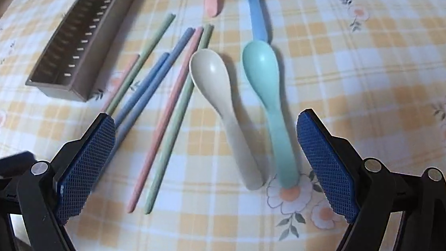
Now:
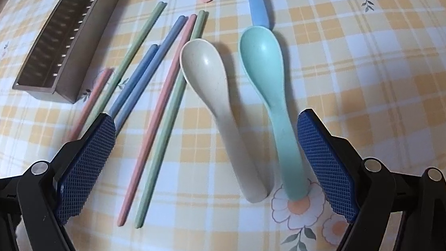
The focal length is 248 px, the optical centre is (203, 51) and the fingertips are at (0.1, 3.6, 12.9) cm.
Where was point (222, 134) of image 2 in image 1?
[227, 131]
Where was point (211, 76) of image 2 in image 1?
[217, 81]
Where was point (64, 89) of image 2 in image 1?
[78, 88]
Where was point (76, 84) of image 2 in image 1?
[88, 84]
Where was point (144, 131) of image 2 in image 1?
[155, 128]
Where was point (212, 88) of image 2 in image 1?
[218, 92]
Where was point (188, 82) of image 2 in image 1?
[196, 86]
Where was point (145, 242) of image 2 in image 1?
[153, 226]
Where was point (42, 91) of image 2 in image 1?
[56, 88]
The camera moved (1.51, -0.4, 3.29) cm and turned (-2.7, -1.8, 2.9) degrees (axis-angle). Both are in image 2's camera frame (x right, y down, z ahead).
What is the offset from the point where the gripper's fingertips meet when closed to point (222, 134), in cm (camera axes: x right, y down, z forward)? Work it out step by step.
In image 1: (227, 131)
Lens distortion: small
Without the rotation = (227, 131) rotated by (2.7, 1.8, -2.9) degrees = (238, 117)
Parallax in y = 117 - 134 = -17 px
Pixels from centre = 117 - 51 = 66 px
Depth = (focal length * move down - pixels from centre * move ahead) / parallax = (248 * (-0.4) - 66 * 3.29) / (-17) = (-99.2 - 217.14) / (-17) = -316.34 / (-17) = 18.6 cm
Right of the camera ~ 1.5 cm
Down from the camera ~ 6.5 cm
Offset = (right, down, depth) - fingertips = (1.5, 6.5, 18.6) - (0.1, 3.6, 12.9) = (1.4, 2.9, 5.7) cm
Between the fingers? no
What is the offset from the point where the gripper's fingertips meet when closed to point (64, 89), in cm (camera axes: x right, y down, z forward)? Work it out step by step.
In image 1: (78, 88)
Lens distortion: too large to triangulate
Depth ~ 23.5 cm
Right of the camera ~ -15.0 cm
Down from the camera ~ 4.1 cm
Offset = (right, down, depth) - fingertips = (-15.0, 4.1, 23.5) - (0.1, 3.6, 12.9) = (-15.1, 0.5, 10.6) cm
Between the fingers? no
